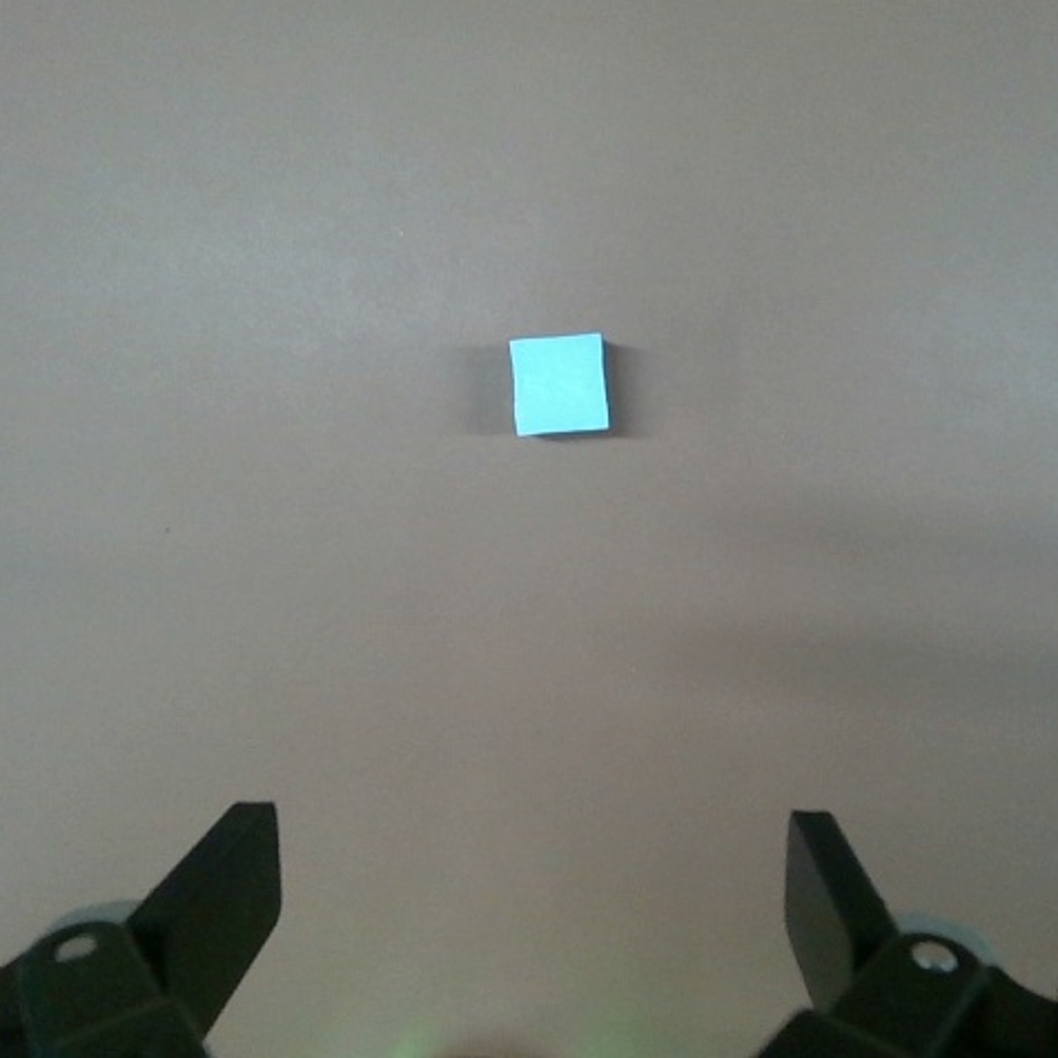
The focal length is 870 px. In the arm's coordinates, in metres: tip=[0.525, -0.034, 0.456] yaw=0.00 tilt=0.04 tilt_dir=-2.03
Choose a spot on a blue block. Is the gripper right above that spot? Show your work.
Blue block: at (560, 373)
Going straight down, the gripper lands at: (586, 539)
Gap right in the image ≈ -0.013 m
Gap up in the image ≈ 0.114 m
Image right, in the arm's axes = (cos(yaw), sin(yaw)) = (cos(0.00), sin(0.00)) = (1.000, 0.000)
Image up, in the arm's axes = (-sin(yaw), cos(yaw)) = (0.000, 1.000)
Move = gap right × image right + gap up × image up = -0.013 × (1.000, 0.000) + 0.114 × (0.000, 1.000) = (-0.013, 0.114) m
Goal = tip + move = (0.525, -0.034) + (-0.013, 0.114) = (0.512, 0.080) m
Distance to move = √((-0.013)² + 0.114²) = 0.115 m
Lined up (within 0.02 m)? 0.115 ≥ 0.02, so no
